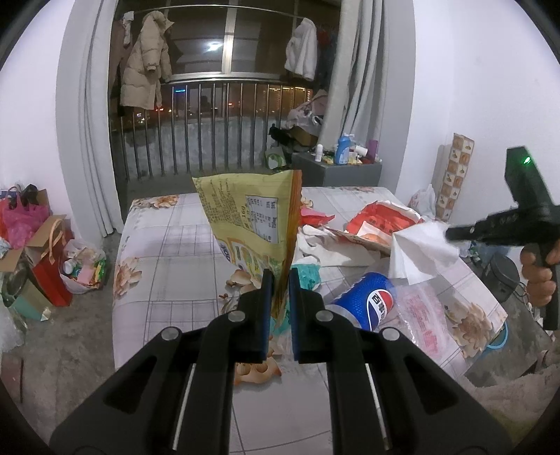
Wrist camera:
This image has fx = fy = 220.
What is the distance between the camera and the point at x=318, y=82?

That's 1.673m.

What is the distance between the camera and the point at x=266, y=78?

That's 2.052m.

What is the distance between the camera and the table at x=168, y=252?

That's 0.350m.

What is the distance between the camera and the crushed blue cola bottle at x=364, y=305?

That's 0.187m.

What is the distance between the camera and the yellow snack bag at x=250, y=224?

That's 0.121m.

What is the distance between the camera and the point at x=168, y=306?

That's 0.252m.

